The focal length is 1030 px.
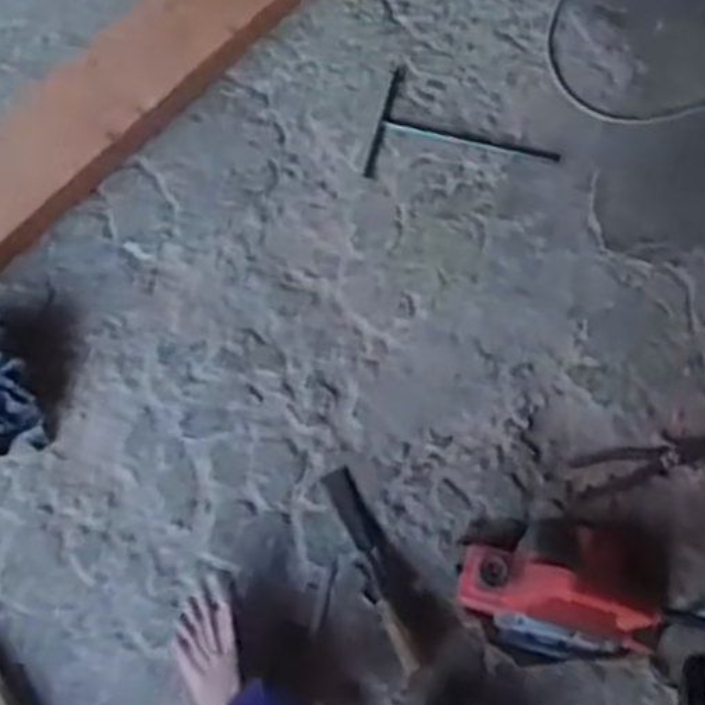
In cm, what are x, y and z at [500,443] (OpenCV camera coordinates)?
(20.9, 12.6, 144.4)

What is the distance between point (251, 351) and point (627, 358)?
21.29 inches

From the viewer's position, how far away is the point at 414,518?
4.659 ft

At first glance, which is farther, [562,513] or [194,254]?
[194,254]

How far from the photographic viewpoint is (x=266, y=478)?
56.80 inches

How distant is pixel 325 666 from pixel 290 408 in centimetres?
34.0

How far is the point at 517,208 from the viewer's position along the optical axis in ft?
5.04

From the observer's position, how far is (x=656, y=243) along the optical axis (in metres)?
1.49

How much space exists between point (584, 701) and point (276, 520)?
46.1 cm

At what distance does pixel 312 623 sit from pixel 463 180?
66.9 centimetres

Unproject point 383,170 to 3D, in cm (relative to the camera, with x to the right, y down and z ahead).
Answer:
(4.8, -27.9, 156.2)

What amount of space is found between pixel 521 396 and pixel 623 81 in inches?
21.13

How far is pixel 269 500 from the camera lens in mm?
1436

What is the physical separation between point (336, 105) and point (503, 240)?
35.1cm

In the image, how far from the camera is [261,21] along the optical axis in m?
1.62

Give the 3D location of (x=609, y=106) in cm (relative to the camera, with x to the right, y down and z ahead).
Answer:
(40.4, -38.7, 155.9)

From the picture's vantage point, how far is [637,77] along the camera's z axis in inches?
61.58

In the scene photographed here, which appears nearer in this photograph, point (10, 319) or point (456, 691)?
point (456, 691)

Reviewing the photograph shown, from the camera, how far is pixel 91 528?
145.1 centimetres

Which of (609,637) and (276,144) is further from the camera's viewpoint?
(276,144)

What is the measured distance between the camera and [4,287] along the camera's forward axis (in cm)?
153.2
